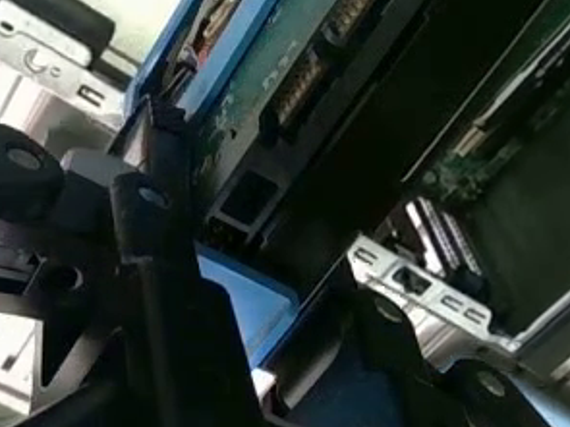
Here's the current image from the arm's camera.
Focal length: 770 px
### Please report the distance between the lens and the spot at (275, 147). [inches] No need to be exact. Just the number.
5

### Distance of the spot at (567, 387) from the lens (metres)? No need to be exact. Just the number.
0.68

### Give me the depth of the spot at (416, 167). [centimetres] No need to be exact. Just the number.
13

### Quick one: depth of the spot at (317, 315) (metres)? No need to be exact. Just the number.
0.13

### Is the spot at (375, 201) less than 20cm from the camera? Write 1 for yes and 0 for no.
1

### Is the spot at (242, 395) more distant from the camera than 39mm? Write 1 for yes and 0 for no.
1

